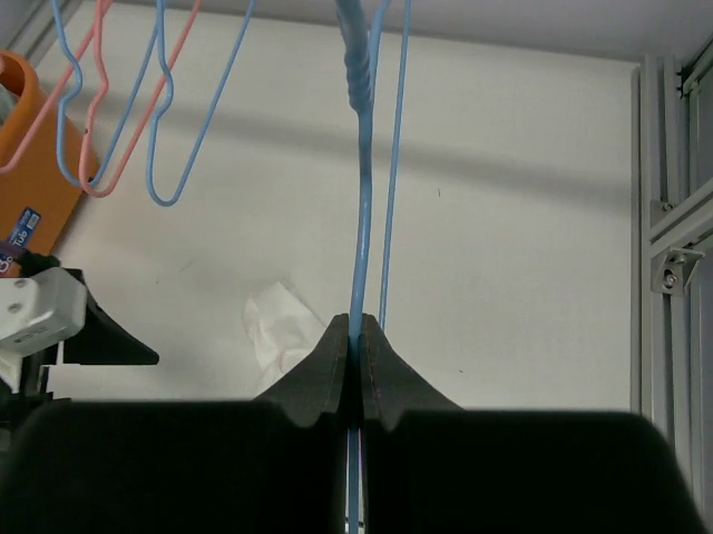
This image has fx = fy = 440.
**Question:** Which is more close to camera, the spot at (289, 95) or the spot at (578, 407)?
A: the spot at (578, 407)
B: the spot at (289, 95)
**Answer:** A

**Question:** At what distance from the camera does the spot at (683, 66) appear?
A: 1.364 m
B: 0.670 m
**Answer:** B

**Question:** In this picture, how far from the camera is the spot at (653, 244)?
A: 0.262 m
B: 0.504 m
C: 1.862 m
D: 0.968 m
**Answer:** B

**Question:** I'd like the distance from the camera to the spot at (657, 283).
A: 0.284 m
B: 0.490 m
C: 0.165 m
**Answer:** B

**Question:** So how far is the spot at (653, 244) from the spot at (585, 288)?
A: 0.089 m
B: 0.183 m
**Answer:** A

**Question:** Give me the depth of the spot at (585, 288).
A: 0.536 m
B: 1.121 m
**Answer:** A

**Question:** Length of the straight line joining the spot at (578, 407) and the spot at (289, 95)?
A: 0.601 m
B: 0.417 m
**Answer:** A

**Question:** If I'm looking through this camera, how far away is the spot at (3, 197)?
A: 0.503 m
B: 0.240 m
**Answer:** A

